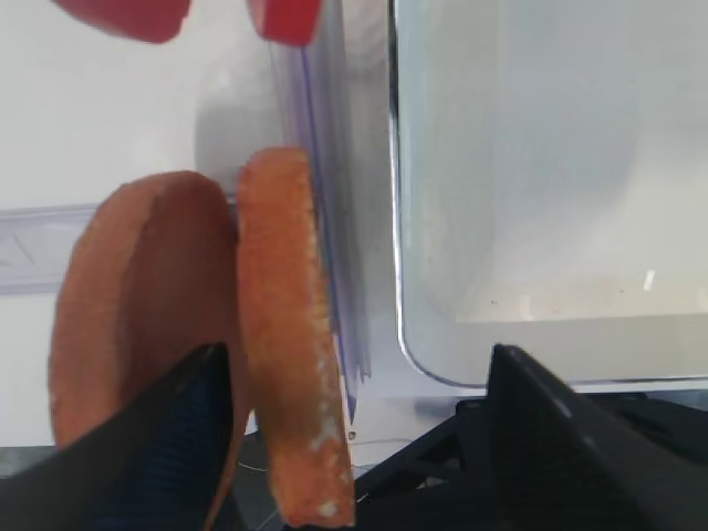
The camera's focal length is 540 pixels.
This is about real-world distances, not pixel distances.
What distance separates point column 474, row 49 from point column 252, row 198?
8.6 centimeters.
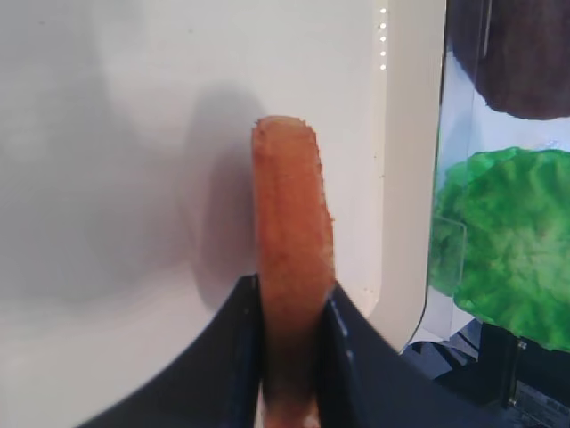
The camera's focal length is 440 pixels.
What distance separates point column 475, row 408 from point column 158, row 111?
12.0 centimeters.
